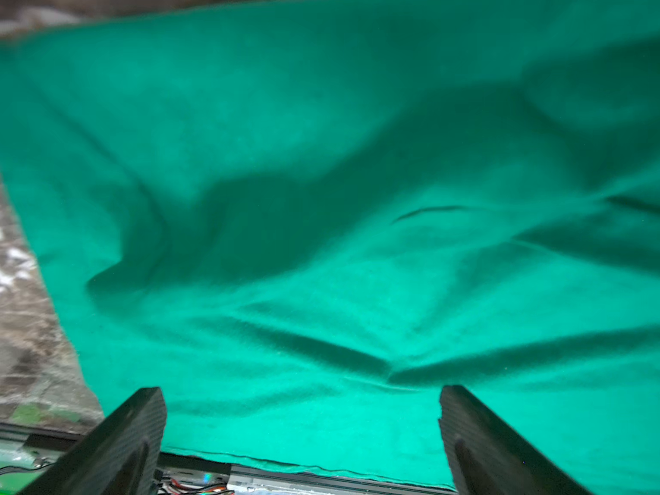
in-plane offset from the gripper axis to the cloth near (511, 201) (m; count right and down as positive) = (0.062, -0.058)
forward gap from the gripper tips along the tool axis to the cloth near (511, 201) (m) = 0.019
